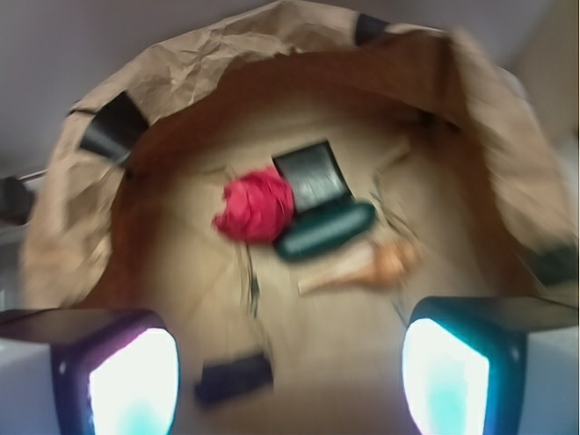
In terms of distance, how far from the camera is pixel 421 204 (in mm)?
205

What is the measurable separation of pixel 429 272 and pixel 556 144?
144mm

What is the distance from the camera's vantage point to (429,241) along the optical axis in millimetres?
198

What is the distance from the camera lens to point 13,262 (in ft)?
0.769

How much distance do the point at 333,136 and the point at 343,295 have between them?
0.383 feet

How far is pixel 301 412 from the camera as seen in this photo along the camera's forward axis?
0.602 feet

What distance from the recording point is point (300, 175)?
20.2 cm

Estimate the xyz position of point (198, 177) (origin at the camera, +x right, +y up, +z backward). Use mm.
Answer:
(-59, 34, -229)

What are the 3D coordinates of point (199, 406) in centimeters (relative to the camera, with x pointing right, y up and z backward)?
(-5.0, -12.1, -19.0)

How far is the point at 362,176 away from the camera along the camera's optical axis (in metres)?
0.216

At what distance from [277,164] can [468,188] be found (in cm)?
13.1

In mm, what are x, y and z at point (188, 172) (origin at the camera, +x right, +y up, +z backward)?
(-68, 38, -231)

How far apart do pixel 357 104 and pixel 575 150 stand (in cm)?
17.1

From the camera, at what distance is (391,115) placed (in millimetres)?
222

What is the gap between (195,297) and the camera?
0.682 ft

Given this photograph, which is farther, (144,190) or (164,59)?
(144,190)

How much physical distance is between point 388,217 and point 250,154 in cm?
11.1

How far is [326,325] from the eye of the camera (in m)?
0.194

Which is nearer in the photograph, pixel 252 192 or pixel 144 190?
pixel 252 192
